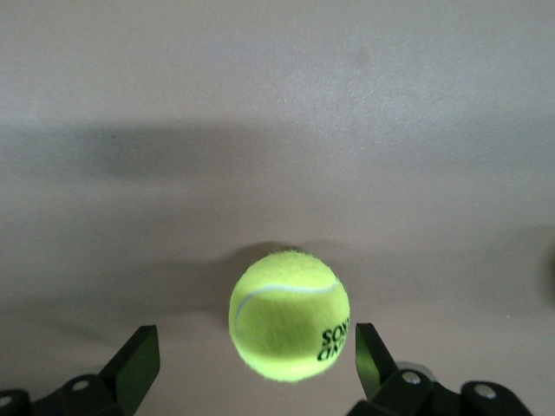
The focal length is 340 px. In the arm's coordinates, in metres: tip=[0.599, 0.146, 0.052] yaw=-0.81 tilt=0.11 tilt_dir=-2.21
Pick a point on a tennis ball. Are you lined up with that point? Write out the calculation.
Tennis ball: at (290, 314)
Spot straight below the gripper: (257, 331)
Offset right in the image ≈ 0.015 m
Offset up in the image ≈ 0.015 m
Image right, in the arm's axes = (cos(yaw), sin(yaw)) = (cos(-0.81), sin(-0.81)) = (0.689, -0.724)
Image up, in the arm's axes = (-sin(yaw), cos(yaw)) = (0.724, 0.689)
Move = offset right × image right + offset up × image up = 0.015 × (0.689, -0.724) + 0.015 × (0.724, 0.689) = (0.021, -0.001) m
Goal = tip + move = (0.599, 0.146) + (0.021, -0.001) = (0.620, 0.145) m
Distance to move = √(0.021² + (-0.001)²) = 0.021 m
Lined up (within 0.02 m)? 0.021 ≥ 0.02, so no
